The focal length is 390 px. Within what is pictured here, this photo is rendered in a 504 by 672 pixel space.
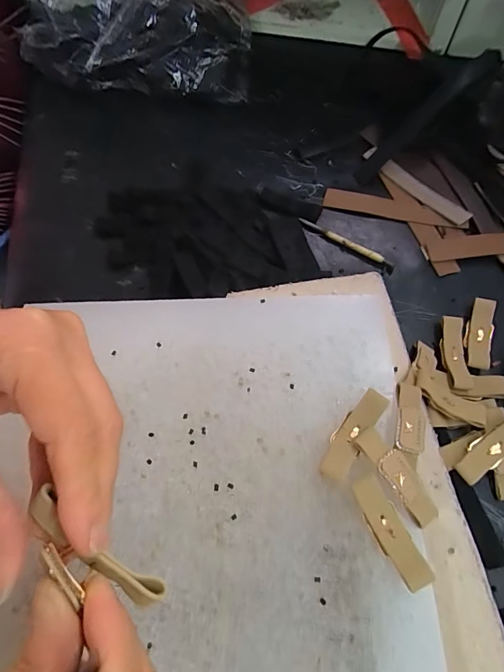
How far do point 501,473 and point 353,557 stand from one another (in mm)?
127

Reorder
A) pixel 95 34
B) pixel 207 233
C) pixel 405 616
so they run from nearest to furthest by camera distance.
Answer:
pixel 405 616 < pixel 207 233 < pixel 95 34

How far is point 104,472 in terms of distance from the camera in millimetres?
143

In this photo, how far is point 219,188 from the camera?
1.238 ft

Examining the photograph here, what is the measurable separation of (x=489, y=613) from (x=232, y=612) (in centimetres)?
14.7

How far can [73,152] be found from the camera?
39.7 cm

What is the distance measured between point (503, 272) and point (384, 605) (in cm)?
27.9

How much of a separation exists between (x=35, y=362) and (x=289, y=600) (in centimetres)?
18.0

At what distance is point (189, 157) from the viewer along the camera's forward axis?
390 millimetres

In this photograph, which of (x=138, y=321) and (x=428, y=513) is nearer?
(x=428, y=513)

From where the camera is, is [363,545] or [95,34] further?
[95,34]

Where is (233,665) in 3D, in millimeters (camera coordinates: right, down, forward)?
(-9, 167, 200)

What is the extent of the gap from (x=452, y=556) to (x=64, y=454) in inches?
9.08

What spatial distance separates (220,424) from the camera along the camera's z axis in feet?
0.81

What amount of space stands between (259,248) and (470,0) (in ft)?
1.17

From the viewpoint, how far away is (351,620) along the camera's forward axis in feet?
0.68

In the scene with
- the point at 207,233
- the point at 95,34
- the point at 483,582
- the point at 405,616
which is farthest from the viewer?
the point at 95,34

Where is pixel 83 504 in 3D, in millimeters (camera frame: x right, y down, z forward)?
(-56, 56, 131)

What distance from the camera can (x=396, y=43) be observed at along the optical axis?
453 millimetres

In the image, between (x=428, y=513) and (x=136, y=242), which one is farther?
(x=136, y=242)

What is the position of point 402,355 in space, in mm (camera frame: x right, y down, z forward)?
(110, 14, 288)

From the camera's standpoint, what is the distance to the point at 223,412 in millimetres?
251

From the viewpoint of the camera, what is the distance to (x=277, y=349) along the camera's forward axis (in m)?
0.27
